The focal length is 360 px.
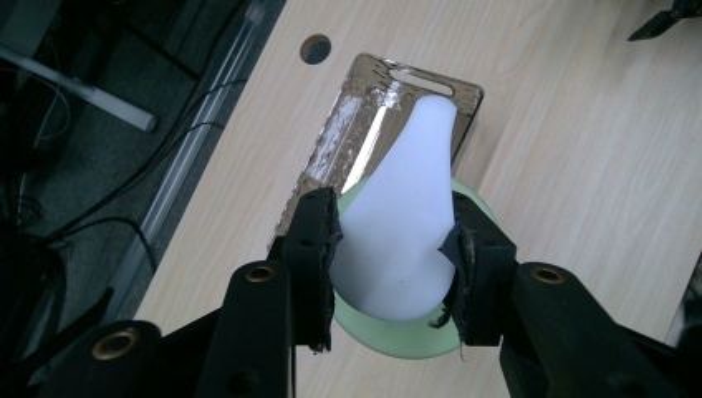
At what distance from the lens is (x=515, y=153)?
1.409 feet

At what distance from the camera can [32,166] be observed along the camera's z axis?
1501 mm

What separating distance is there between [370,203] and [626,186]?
0.418m

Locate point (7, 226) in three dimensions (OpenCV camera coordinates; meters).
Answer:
(-1.387, 0.109, 1.441)

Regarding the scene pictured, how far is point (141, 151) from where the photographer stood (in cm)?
136.9

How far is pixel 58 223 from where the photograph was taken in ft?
4.709

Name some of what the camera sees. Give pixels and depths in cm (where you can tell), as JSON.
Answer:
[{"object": "tray", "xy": [348, 145], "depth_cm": 46.8}, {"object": "green bottle shoulder", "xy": [389, 335]}]

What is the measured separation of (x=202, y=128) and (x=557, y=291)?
1398mm

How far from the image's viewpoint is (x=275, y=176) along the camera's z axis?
512 millimetres

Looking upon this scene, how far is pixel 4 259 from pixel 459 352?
64.52 inches

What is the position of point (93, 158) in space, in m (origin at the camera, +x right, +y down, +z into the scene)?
(-1.035, -0.165, 1.433)

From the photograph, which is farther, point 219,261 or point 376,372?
point 219,261

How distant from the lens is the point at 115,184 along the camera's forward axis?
1382 millimetres

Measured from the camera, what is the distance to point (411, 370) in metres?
0.424

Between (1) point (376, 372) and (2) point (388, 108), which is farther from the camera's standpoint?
(2) point (388, 108)

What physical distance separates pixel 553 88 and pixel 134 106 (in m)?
1.441

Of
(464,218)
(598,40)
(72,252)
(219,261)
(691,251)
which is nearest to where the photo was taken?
(464,218)

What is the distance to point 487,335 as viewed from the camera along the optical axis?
83mm
